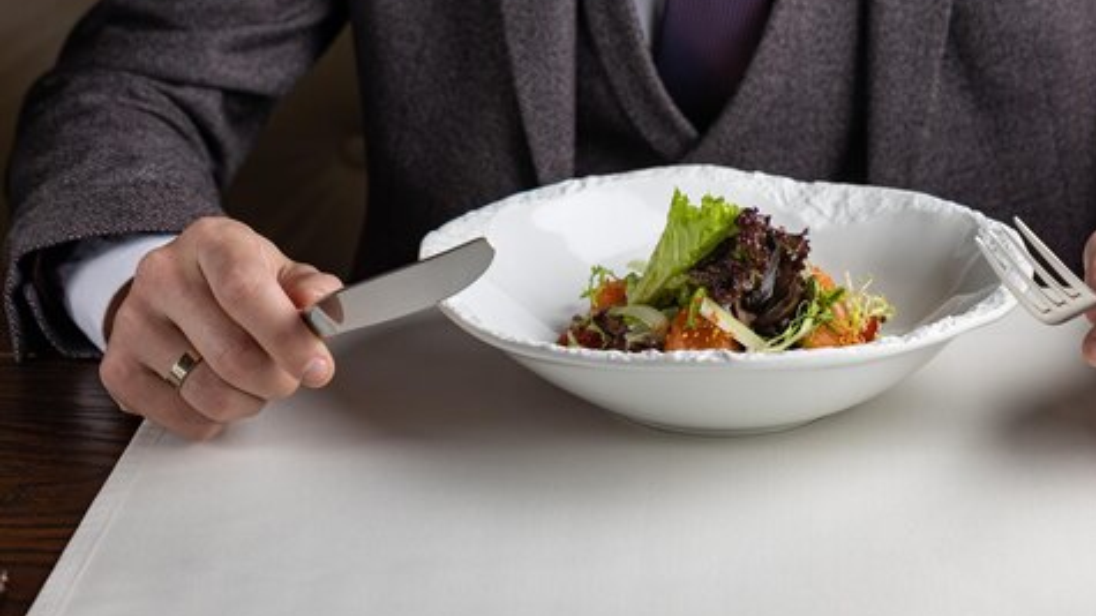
[request] Looking at the silver knife, how wide is it? I need it in m. Number only.
[reply] 0.02
[request] what's the real distance the silver knife @ 400,289 to the silver fork @ 1037,275
I need it in m. Number only.
[reply] 0.27
[request] What is the distance between the camera and the silver knife? I need it in m. Number only.
[reply] 1.19
[request] Which is closer: the shirt cuff @ 100,278, the gray waistcoat?
[reply] shirt cuff
